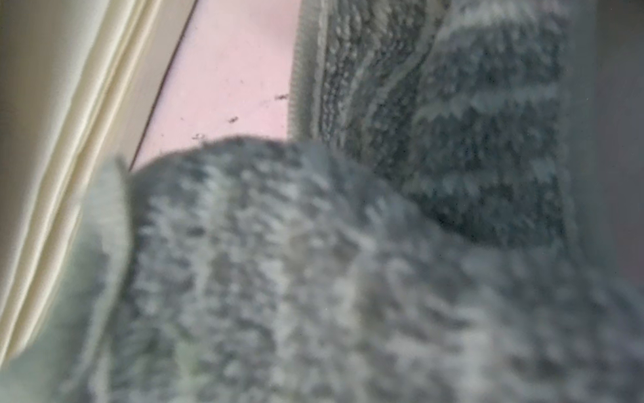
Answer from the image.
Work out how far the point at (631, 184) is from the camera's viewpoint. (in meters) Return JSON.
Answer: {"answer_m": 0.077}
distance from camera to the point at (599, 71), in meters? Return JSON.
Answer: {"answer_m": 0.076}
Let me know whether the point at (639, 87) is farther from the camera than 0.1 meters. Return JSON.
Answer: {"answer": false}
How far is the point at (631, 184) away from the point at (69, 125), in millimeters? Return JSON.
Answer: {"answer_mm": 147}
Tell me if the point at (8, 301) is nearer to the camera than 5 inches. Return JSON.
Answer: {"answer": false}
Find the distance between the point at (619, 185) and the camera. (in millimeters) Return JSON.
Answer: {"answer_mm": 78}
